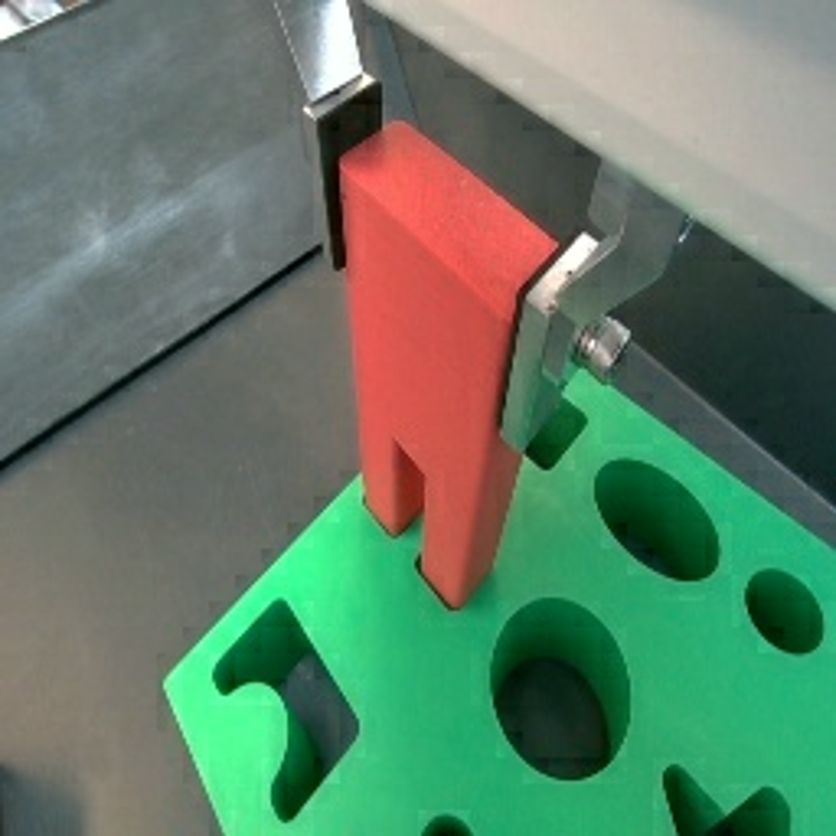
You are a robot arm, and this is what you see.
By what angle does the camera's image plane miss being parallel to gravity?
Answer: 50°
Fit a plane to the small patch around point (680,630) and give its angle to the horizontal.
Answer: 0°
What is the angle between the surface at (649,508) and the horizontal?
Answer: 88°
